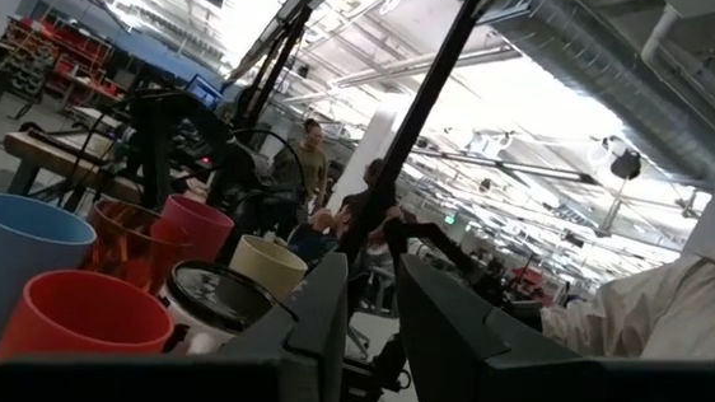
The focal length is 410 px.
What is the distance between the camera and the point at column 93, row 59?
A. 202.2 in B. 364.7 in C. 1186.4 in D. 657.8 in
A. 202.2 in
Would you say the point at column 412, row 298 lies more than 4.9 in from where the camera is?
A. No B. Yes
A. No
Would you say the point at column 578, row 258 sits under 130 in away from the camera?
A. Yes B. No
B. No
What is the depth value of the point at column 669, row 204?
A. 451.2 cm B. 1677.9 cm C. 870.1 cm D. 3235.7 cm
A. 451.2 cm
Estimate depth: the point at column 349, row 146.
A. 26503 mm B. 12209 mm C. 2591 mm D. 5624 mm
D. 5624 mm
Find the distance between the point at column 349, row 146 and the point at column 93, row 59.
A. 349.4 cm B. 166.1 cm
A. 349.4 cm
